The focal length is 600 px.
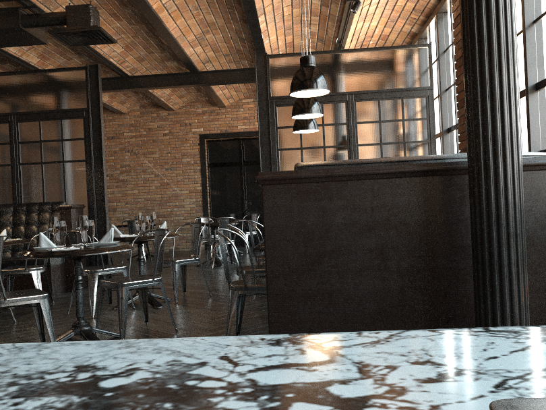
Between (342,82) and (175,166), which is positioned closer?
(342,82)

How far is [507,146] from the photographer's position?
7.58 ft

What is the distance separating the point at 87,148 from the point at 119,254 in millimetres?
6706

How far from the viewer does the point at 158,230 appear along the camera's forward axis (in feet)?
16.8

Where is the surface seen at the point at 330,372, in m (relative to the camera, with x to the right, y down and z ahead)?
(0.03, 0.10, 0.36)

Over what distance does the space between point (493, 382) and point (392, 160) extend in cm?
253

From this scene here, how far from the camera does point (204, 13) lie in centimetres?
824

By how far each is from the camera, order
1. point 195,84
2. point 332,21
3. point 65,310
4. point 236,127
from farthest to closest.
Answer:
point 236,127
point 195,84
point 332,21
point 65,310

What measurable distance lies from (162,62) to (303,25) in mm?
2998

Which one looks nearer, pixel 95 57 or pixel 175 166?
pixel 95 57

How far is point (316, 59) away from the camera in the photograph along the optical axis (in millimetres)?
8186

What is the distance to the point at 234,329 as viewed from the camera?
491 cm

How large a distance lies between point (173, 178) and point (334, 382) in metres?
14.7

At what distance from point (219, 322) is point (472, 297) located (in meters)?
2.98

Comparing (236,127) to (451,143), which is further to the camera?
(236,127)

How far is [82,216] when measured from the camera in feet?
14.6

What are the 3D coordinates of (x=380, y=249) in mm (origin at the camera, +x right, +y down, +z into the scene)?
(474, 198, 2654)

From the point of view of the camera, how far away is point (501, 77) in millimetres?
2314

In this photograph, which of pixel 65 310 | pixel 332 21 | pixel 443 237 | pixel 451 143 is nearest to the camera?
pixel 443 237

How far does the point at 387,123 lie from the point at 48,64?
577cm

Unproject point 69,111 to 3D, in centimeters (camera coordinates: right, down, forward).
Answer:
(-284, -130, 826)

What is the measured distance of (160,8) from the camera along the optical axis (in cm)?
745

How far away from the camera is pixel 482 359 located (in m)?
0.37
